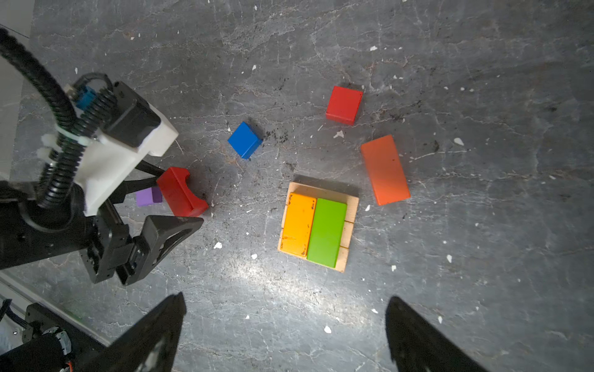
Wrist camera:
The side-to-side move that centers the gripper on the red cube @ [345, 98] is 6.6cm to the right.
Of the two candidates, the notched red block @ [186, 205] and the green bar @ [331, 211], the one nearest the TCP is the green bar.
Seen from the camera, the red cube @ [345, 98] lies at a depth of 21.4cm.
To line the gripper up with the red cube @ [345, 98] in its own frame, it must move 6.7cm up.
